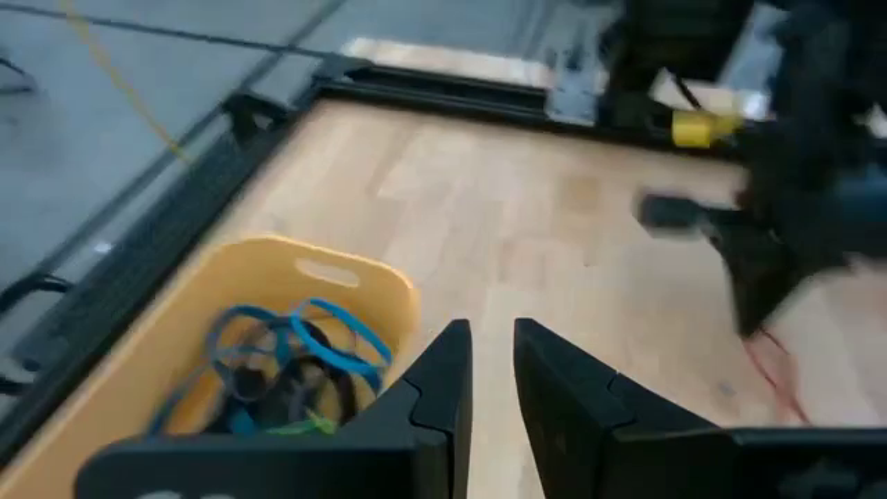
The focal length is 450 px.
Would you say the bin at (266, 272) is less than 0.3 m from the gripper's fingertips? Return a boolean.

True

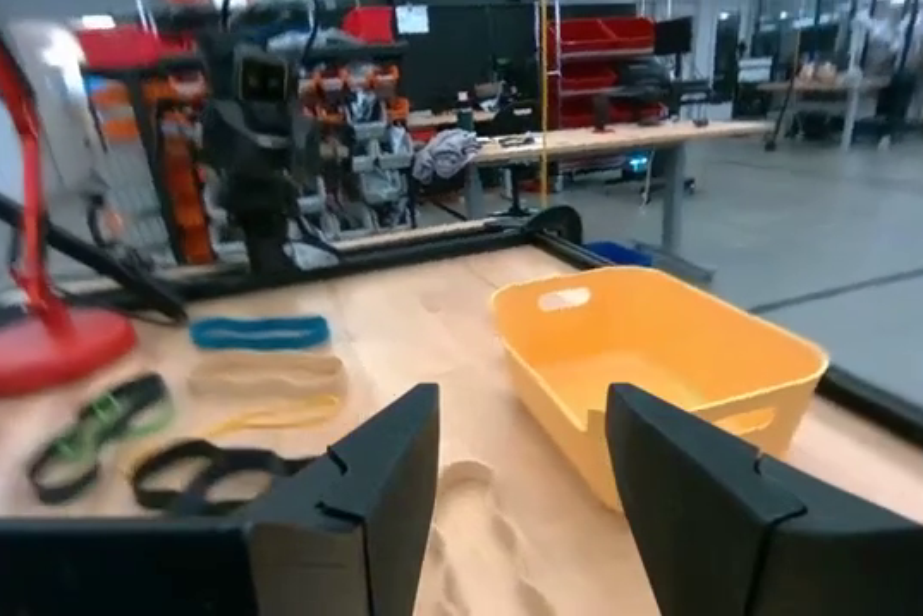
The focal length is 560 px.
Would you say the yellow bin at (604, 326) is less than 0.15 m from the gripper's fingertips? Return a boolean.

False

